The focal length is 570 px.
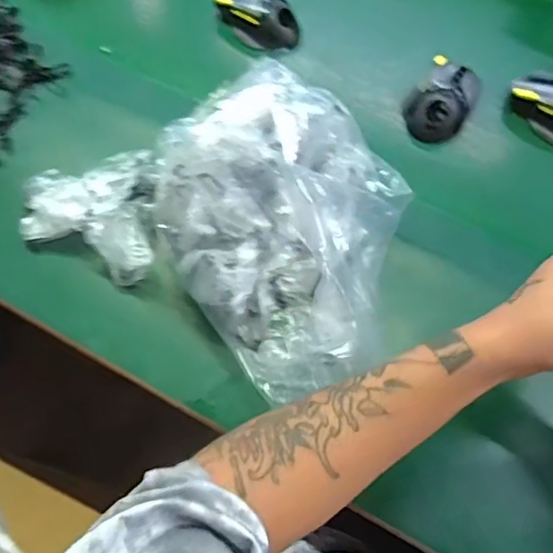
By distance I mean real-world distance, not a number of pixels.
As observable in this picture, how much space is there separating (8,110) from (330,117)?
0.369 m

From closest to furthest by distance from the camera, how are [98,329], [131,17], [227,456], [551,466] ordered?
[227,456] < [551,466] < [98,329] < [131,17]

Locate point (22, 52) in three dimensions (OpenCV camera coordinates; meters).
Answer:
(-0.289, -0.256, 0.648)

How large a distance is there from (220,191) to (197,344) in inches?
5.72

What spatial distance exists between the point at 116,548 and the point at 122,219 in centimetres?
31.8

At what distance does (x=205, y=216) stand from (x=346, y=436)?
242 mm

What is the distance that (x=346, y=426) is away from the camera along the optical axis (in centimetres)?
38.2

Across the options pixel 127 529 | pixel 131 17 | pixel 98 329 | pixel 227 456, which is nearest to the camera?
pixel 127 529

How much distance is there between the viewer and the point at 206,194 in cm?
51.1

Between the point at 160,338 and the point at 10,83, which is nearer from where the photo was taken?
the point at 160,338

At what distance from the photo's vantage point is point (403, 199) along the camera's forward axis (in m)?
0.522

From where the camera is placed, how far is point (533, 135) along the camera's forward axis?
25.60 inches

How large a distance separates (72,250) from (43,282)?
4.1 cm

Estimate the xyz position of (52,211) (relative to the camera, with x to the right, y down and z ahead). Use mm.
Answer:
(-214, -62, 543)

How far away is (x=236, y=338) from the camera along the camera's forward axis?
20.35 inches

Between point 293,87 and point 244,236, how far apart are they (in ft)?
0.460

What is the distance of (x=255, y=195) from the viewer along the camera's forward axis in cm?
53.3

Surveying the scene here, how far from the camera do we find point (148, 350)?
0.537m

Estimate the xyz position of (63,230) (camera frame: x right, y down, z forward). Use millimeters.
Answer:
(-206, -45, 551)

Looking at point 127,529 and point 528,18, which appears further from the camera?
point 528,18

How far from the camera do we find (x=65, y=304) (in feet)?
1.813

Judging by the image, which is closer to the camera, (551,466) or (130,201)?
(551,466)

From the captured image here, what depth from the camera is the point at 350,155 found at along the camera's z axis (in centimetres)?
53.5
